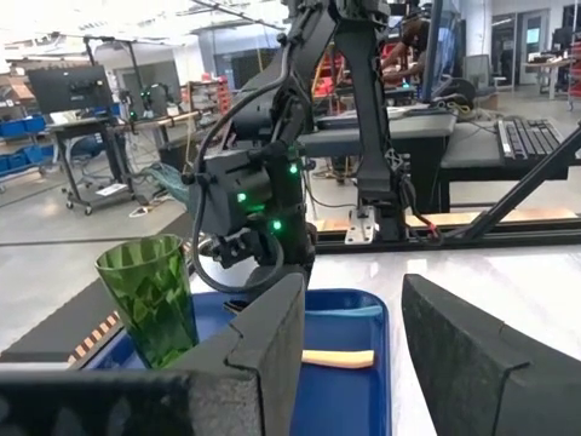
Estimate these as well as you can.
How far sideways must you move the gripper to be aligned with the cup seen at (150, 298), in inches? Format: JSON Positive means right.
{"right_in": -7.2}

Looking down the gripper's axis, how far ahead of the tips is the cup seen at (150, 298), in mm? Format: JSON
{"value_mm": 252}

